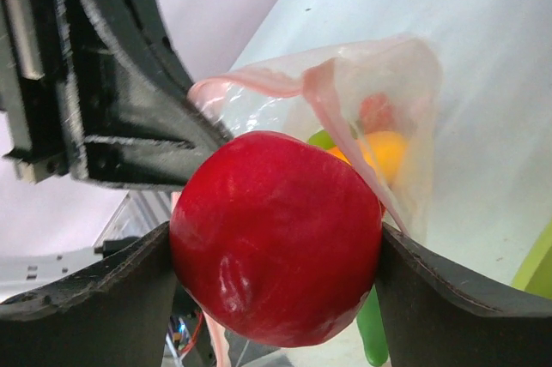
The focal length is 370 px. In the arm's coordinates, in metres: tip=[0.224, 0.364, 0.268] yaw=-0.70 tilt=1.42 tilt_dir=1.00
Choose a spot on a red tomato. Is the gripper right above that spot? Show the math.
Red tomato: pixel (275, 229)
Where the gripper would land: (276, 229)
Offset right in the picture ≈ 0.025 m
Offset up in the picture ≈ -0.016 m
Picture right, in the arm's axes = (cos(yaw), sin(yaw)) = (cos(-0.70), sin(-0.70)) = (0.765, -0.644)
Picture up, in the arm's axes = (-sin(yaw), cos(yaw)) = (0.644, 0.765)
Move = offset right × picture right + offset up × picture up = 0.025 × (0.765, -0.644) + (-0.016) × (0.644, 0.765) = (0.009, -0.028) m
Goal = tip + move = (0.224, 0.364) + (0.009, -0.028) = (0.233, 0.336) m
Distance to move = √(0.009² + (-0.028)²) = 0.029 m
Lined up (within 0.02 m)? 0.029 ≥ 0.02, so no
